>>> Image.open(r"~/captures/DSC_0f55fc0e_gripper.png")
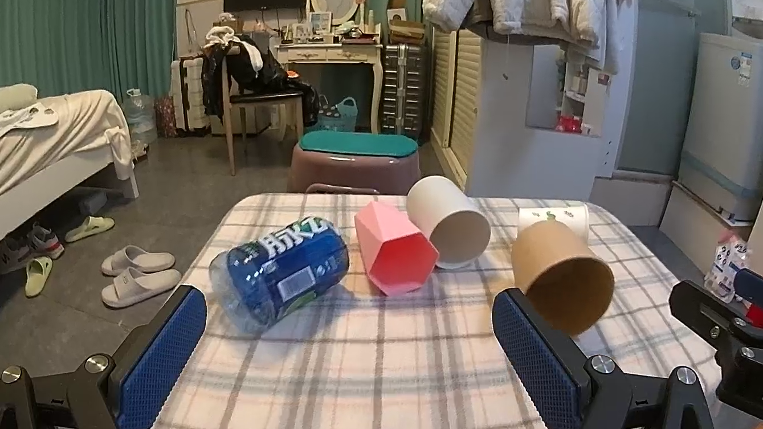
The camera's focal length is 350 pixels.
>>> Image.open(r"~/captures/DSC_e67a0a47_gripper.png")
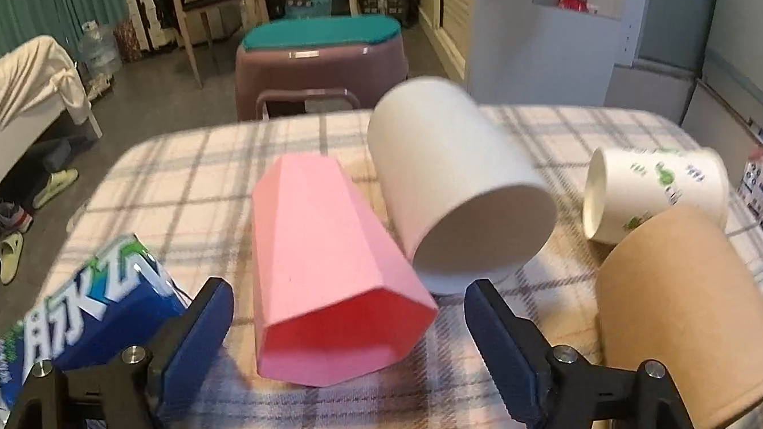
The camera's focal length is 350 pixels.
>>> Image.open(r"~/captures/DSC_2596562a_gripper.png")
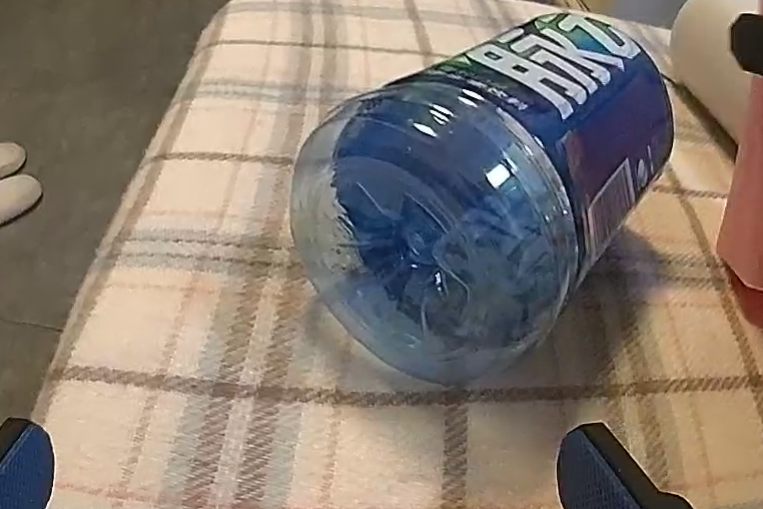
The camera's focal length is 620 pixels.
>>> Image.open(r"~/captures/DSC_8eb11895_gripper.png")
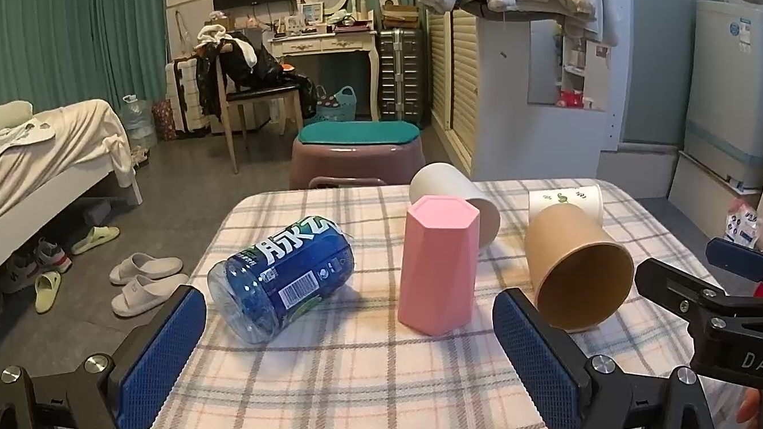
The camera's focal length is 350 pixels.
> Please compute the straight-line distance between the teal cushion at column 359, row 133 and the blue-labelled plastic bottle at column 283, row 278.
66.3 cm
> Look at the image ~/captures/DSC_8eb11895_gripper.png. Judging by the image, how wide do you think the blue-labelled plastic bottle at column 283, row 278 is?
6.7 cm
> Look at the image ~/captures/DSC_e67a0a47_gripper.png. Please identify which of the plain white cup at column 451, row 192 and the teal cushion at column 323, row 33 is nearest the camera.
The plain white cup
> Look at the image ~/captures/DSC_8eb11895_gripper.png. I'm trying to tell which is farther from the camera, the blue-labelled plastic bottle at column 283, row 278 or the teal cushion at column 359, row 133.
The teal cushion
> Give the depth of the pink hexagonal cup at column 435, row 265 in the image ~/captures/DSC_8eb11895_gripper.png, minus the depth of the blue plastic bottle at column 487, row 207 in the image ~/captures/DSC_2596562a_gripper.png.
11.7 cm
